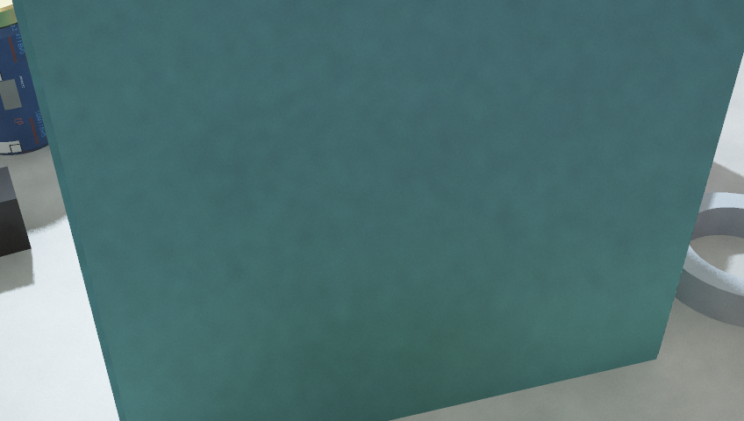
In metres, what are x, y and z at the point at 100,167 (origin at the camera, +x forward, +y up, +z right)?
(0.335, 0.017, -0.104)

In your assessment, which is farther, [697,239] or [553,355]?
[697,239]

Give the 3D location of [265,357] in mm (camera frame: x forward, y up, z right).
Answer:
(419, -71, -51)

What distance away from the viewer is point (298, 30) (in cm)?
32.5

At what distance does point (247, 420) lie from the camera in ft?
1.448

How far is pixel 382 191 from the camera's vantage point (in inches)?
14.99

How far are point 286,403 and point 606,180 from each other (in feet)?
0.635

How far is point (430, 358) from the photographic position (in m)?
0.454

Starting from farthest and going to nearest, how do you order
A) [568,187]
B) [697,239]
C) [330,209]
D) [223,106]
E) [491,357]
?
[697,239] → [491,357] → [568,187] → [330,209] → [223,106]

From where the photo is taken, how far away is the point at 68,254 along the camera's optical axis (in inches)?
23.09

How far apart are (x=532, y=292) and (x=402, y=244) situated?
0.282 feet

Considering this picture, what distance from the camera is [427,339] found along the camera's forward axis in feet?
1.459

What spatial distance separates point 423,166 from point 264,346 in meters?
0.117

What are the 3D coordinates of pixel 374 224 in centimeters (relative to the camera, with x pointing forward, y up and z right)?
(39.0, -0.6, 0.1)

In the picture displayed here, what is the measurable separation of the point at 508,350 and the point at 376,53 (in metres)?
0.200

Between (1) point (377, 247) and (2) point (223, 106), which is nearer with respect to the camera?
(2) point (223, 106)

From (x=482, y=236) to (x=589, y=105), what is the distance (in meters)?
0.078

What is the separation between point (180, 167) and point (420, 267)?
0.423ft

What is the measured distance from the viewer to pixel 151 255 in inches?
14.39

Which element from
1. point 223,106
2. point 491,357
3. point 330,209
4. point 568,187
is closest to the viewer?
point 223,106

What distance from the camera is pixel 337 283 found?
40.5 cm

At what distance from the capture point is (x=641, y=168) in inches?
16.44
